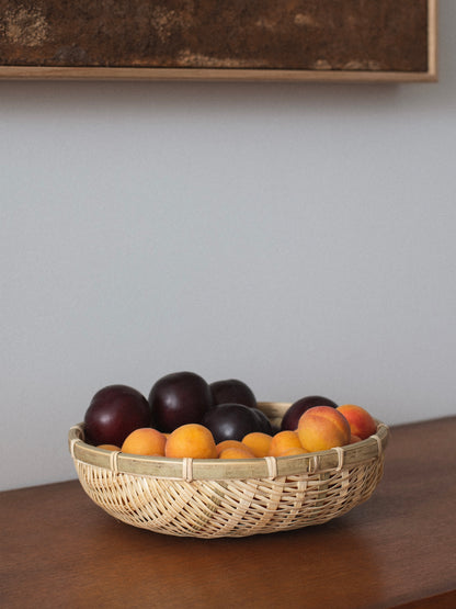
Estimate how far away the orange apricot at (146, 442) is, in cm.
90.0
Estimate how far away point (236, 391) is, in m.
1.065
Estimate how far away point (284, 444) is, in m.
0.901
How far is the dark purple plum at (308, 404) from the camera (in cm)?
100.6
